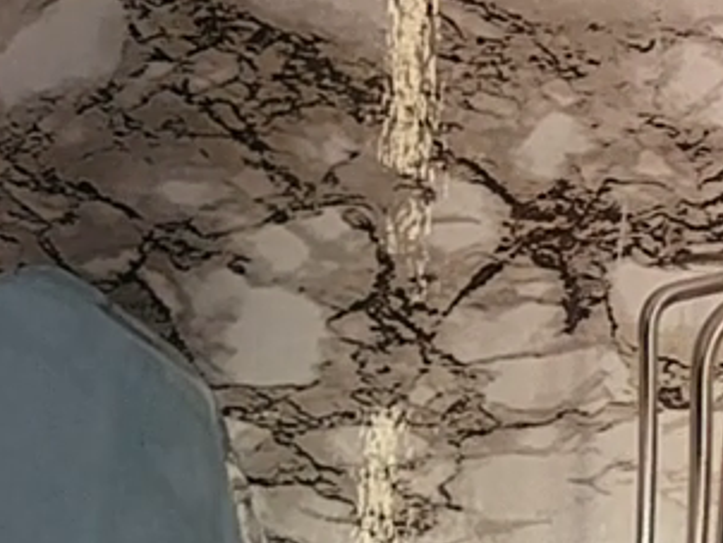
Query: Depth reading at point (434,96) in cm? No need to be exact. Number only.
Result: 15
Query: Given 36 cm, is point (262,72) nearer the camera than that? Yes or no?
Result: yes
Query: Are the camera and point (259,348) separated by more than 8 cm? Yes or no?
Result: yes
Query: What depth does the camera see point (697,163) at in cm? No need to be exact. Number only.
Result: 16
